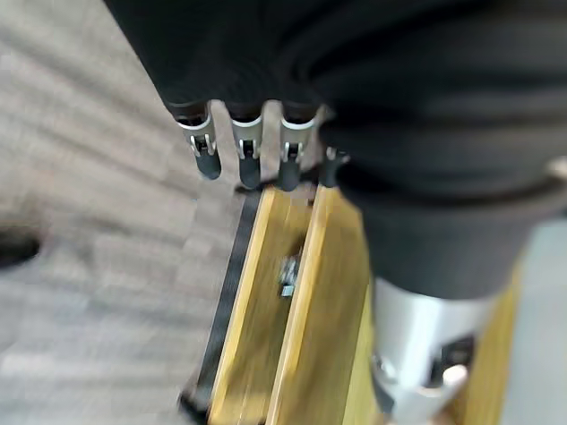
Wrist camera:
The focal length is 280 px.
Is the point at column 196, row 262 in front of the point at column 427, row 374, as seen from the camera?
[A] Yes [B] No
[B] No
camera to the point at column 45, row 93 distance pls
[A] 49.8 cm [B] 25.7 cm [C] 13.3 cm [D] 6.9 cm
[A] 49.8 cm
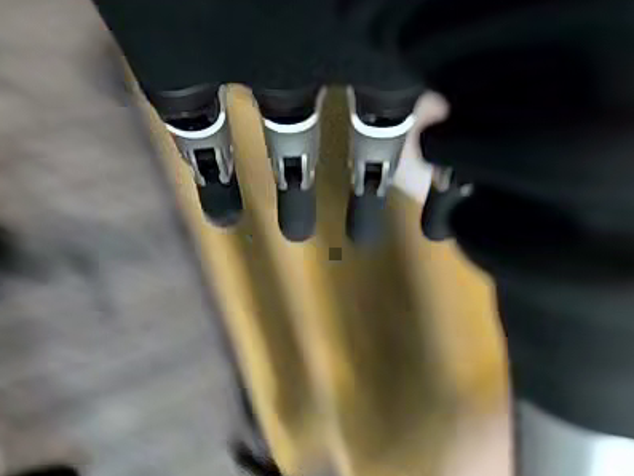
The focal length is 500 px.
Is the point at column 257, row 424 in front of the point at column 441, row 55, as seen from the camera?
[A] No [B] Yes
[A] No
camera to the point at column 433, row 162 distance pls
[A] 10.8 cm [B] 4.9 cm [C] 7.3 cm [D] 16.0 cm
[A] 10.8 cm
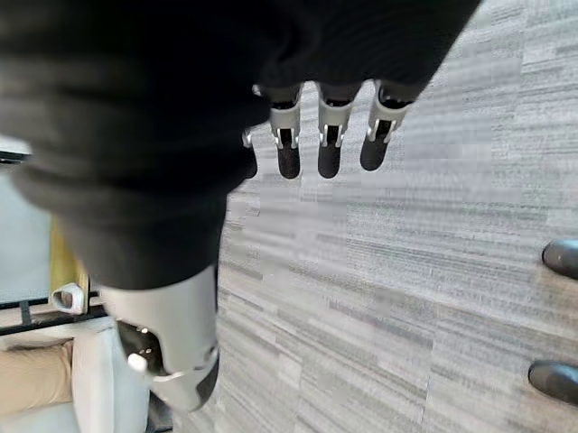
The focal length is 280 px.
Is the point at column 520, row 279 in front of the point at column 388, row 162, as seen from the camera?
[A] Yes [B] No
[A] Yes
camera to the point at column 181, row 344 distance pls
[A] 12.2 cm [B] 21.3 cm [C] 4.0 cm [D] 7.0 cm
[D] 7.0 cm
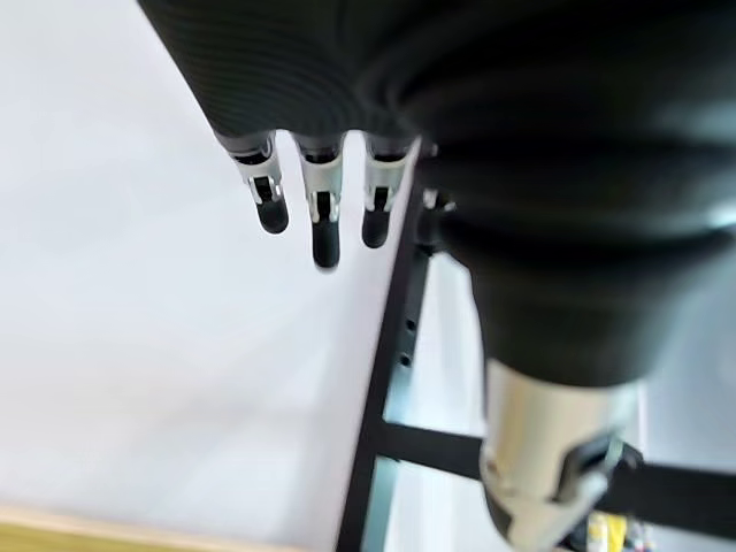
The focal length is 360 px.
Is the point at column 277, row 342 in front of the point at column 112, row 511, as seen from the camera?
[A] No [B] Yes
[A] No
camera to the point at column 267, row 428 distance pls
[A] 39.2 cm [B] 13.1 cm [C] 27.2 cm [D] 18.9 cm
[D] 18.9 cm
